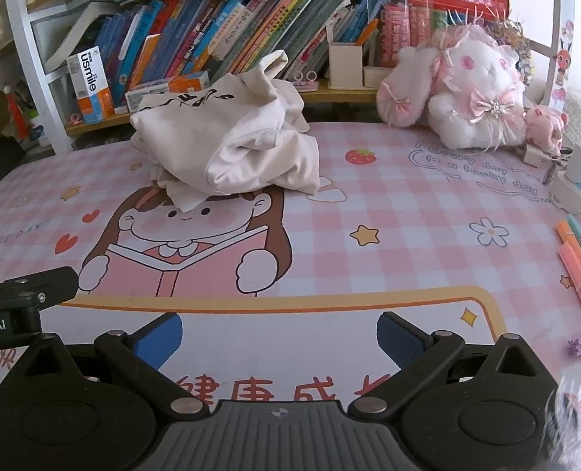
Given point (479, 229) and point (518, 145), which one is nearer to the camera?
point (479, 229)

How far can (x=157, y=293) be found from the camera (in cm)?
23.0

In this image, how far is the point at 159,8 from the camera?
0.399 m

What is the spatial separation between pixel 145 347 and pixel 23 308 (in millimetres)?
64

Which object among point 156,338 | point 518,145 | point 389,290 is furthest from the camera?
point 518,145

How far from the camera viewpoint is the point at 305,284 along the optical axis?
0.232 meters

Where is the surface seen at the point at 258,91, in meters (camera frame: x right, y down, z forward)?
(-0.030, -0.140, 0.280)

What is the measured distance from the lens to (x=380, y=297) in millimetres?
218

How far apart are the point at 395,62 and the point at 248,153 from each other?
1.124 feet

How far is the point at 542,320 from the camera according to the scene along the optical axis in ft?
0.598

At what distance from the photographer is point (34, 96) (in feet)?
1.338

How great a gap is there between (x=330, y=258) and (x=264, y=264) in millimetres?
53

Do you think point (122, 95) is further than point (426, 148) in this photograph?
Yes

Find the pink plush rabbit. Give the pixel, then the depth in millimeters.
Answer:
(468, 96), 325 millimeters

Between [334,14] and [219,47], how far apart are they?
202 mm

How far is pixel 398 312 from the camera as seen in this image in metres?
0.207

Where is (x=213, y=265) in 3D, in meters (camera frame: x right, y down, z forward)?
(-0.063, 0.025, 0.249)

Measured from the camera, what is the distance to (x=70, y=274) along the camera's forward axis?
0.451 feet
